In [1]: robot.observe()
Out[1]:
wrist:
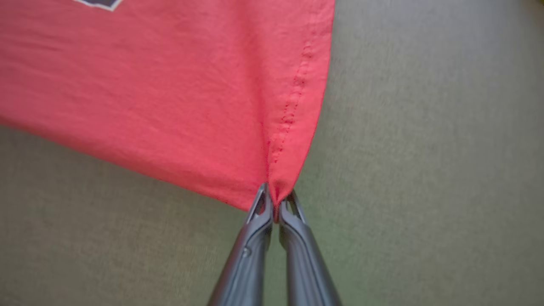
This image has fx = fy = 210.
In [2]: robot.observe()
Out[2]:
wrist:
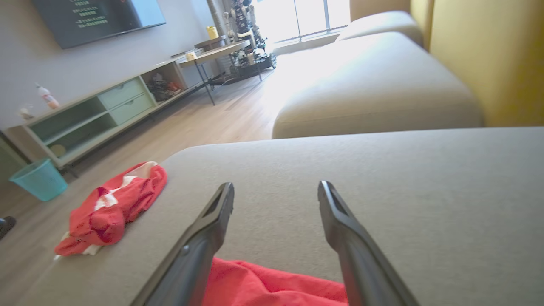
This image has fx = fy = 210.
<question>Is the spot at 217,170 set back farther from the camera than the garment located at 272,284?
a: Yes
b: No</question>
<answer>a</answer>
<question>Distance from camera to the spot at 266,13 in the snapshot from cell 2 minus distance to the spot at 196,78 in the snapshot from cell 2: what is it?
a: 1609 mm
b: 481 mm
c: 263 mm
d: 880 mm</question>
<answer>d</answer>
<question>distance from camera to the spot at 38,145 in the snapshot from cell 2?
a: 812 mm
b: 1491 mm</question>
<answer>b</answer>
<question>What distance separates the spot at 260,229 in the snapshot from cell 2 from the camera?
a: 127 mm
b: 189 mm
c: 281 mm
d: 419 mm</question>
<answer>c</answer>
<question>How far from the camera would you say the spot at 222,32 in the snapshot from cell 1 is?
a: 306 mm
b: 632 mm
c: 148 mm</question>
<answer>c</answer>
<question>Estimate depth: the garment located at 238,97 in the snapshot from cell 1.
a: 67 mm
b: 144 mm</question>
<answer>b</answer>
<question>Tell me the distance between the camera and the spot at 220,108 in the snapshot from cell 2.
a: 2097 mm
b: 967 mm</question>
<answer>a</answer>
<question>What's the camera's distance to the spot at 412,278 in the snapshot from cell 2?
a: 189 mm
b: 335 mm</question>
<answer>a</answer>
